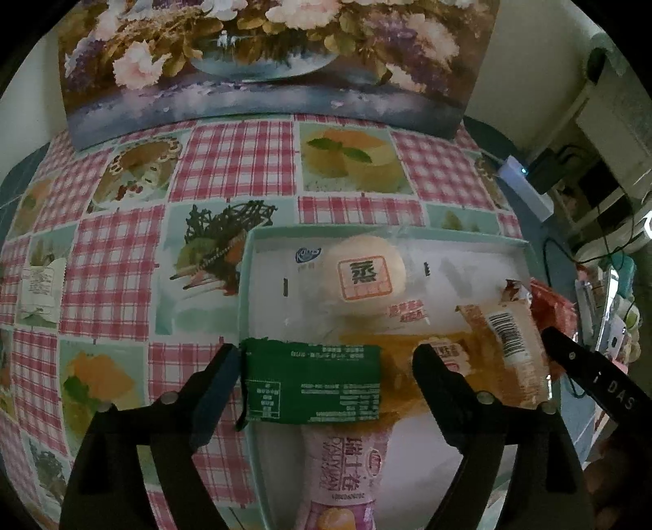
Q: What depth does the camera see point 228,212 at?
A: Approximately 199 mm.
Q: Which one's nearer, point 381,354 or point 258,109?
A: Point 381,354, it seems.
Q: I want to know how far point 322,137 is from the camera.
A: Its depth is about 252 mm.
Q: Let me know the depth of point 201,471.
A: 123 mm.
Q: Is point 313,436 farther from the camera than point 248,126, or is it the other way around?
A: Point 248,126.
